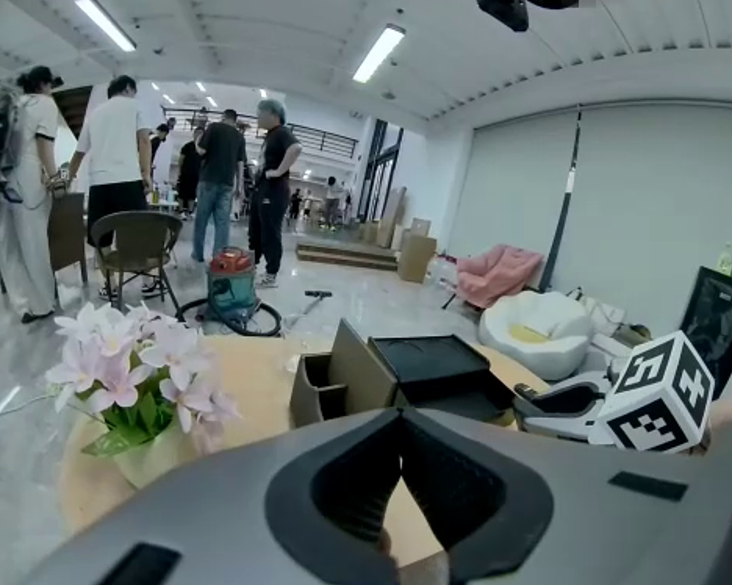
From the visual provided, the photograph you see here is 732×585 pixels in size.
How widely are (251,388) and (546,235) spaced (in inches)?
110.16

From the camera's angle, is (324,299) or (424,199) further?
(424,199)

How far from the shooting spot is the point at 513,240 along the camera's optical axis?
8.073ft

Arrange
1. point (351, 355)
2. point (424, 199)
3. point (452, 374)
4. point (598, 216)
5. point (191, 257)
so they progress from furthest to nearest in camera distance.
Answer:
1. point (424, 199)
2. point (191, 257)
3. point (598, 216)
4. point (452, 374)
5. point (351, 355)

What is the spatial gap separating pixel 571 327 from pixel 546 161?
190.9 centimetres

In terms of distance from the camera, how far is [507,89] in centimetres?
209.6

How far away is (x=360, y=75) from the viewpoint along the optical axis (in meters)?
2.311

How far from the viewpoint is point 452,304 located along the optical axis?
2774 mm

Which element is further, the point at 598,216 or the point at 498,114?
the point at 498,114

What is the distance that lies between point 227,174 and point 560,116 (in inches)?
145.53

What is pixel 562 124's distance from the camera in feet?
5.749

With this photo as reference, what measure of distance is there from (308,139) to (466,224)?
4.311 m

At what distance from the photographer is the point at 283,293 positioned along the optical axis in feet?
7.039

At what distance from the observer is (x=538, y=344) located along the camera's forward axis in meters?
1.362

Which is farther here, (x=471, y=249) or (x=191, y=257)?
(x=471, y=249)

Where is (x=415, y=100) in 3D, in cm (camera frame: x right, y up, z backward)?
(72.0, 313.6, -317.9)

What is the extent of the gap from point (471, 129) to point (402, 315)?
3175 mm

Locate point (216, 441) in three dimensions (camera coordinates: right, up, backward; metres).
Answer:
(-0.217, -0.209, -0.279)

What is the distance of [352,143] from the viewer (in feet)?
17.571

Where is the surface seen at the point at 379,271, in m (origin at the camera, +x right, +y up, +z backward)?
(0.212, 0.345, -3.837)

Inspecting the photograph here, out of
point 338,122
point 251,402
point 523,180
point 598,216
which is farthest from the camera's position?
point 338,122

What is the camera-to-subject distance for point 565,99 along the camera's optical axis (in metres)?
1.557

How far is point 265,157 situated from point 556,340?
278.1cm
